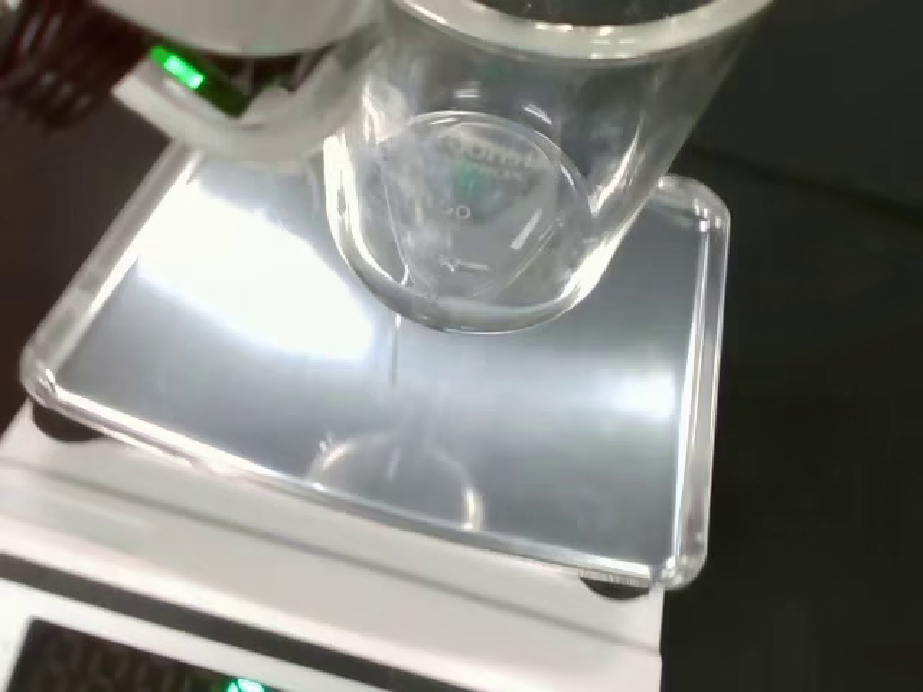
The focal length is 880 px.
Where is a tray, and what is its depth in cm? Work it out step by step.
Pixel: (217, 339)
Opposite edges: (35, 337), (714, 386)
Apparent size = sqrt((714 - 35)^2 + (386 - 337)^2) = 681 px
True size ≈ 19.4 cm
Distance = focal length * true size / apparent size = 880 * 19.4 / 681 = 25.1 cm
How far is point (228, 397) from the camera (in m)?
0.242
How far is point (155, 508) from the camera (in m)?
0.237
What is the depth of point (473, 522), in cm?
23.4
